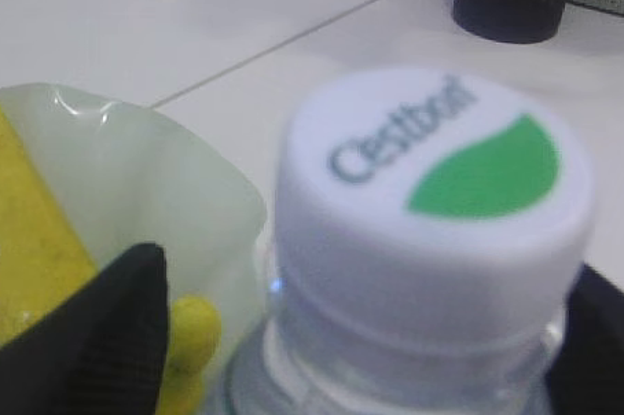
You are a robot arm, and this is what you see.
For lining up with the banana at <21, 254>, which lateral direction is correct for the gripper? left
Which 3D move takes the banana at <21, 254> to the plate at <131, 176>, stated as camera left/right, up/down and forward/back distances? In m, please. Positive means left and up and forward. -0.023, 0.022, 0.053
